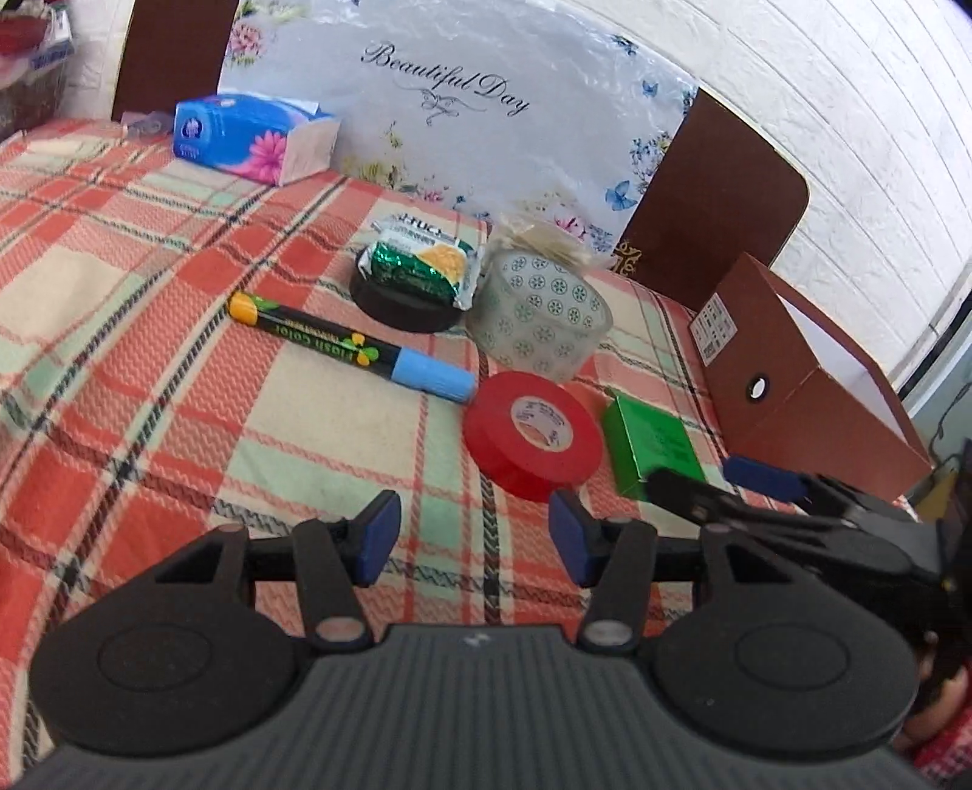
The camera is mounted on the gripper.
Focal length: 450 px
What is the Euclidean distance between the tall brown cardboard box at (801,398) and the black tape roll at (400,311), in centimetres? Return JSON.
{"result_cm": 28.8}

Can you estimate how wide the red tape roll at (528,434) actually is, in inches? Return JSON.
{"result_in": 2.7}

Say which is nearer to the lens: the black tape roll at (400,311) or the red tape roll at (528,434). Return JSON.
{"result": "red tape roll"}

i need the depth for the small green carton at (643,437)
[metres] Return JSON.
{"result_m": 0.251}

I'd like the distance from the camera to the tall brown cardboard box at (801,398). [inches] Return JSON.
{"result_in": 10.6}

